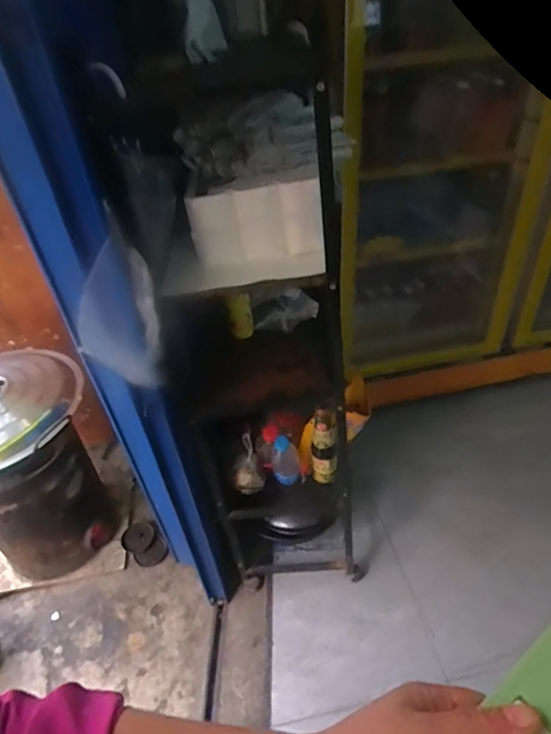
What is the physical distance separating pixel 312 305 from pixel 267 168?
0.391 meters

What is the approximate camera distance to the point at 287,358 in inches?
41.88

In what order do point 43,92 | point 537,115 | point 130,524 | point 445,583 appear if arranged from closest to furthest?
point 43,92 → point 537,115 → point 445,583 → point 130,524

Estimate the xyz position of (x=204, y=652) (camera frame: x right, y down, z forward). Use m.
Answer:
(-0.192, 0.769, 1.296)

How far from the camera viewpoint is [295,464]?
1.078m

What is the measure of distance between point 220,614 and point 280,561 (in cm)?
22.5

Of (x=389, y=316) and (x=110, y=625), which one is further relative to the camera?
(x=389, y=316)

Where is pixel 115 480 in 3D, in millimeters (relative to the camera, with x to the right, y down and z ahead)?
(-598, 423, 1795)

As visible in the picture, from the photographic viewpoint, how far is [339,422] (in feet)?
3.502

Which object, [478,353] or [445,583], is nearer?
[445,583]

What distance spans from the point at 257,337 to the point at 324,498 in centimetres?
44.2

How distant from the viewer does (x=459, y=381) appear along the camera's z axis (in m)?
1.702

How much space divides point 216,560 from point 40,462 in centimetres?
55.0

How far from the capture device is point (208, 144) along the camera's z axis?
808 millimetres

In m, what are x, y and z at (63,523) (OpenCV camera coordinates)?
(-0.607, 0.447, 1.378)

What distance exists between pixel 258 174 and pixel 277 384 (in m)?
0.420

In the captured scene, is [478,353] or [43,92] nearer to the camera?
[43,92]

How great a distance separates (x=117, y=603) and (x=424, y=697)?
4.461 ft

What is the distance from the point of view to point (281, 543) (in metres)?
1.346

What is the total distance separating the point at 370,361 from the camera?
167.7 cm

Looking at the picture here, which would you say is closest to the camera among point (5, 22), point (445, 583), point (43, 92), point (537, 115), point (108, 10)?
point (5, 22)

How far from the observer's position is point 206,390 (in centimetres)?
113.7

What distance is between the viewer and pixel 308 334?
111.0 cm
